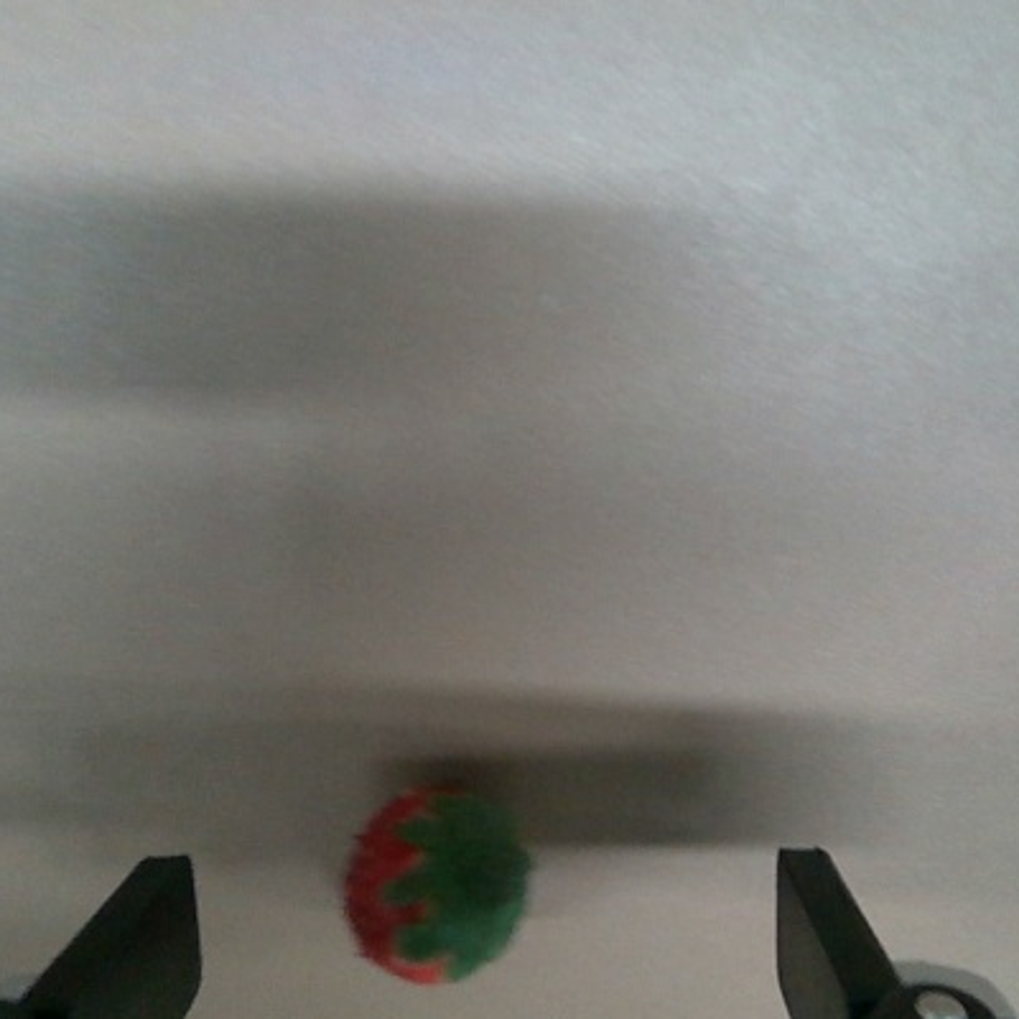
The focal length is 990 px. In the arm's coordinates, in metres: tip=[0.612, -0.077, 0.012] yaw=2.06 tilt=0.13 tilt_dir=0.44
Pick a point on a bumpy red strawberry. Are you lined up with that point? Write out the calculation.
Bumpy red strawberry: at (436, 867)
Where the gripper would land: (489, 872)
Offset right in the picture ≈ -0.008 m
Offset up in the picture ≈ 0.003 m
Picture right, in the arm's axes = (cos(yaw), sin(yaw)) = (cos(2.06), sin(2.06)) = (-0.470, 0.883)
Picture up, in the arm's axes = (-sin(yaw), cos(yaw)) = (-0.883, -0.470)
Move = offset right · picture right + offset up · picture up = -0.008 · (-0.470, 0.883) + 0.003 · (-0.883, -0.470) = (0.001, -0.008) m
New position = tip + move = (0.612, -0.077) + (0.001, -0.008) = (0.613, -0.085) m
Length of the move = √(0.001² + (-0.008)²) = 0.008 m
Lined up (within 0.02 m)? 0.008 < 0.02, so yes
